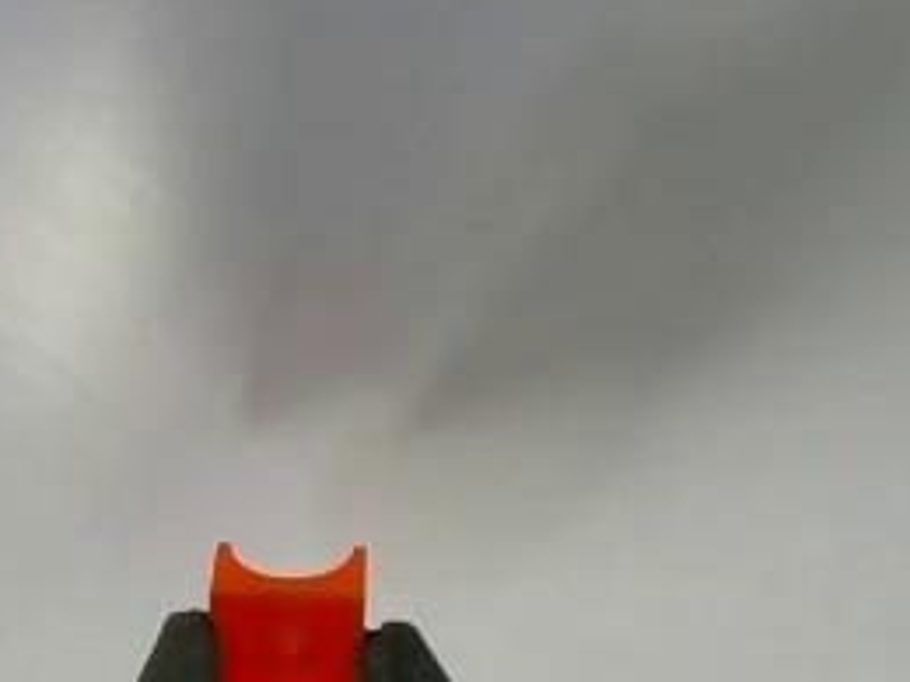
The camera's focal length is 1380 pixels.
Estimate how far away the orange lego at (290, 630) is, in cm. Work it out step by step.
Real size ≈ 1.4 cm
Edges: (220, 627), (363, 634)
Apparent size = sqrt((363 - 220)^2 + (634 - 627)^2) = 143 px
Depth = focal length * real size / apparent size = 1380 * 1.4 / 143 = 13.5 cm
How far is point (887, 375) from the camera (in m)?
0.165
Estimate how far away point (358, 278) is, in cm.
15.8
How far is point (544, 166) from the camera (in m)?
0.150
